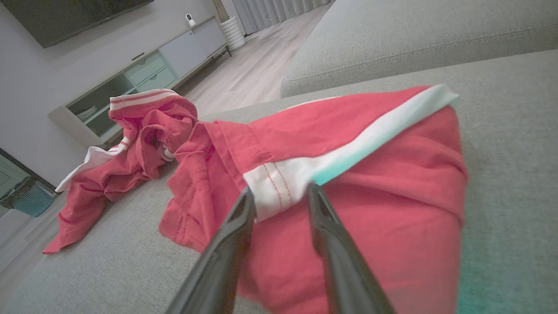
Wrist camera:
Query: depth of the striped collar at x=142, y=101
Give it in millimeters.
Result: I'd estimate 302 millimeters.
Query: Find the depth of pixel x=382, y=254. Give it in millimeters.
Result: It's roughly 79 millimeters from the lens.
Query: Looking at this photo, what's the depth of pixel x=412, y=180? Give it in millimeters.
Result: 92 millimeters or so.
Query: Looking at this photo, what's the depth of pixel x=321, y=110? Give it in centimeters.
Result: Maybe 15.6 centimeters.
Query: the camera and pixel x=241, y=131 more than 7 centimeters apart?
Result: yes
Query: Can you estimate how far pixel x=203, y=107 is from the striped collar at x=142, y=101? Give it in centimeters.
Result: Close to 158.3 centimeters.
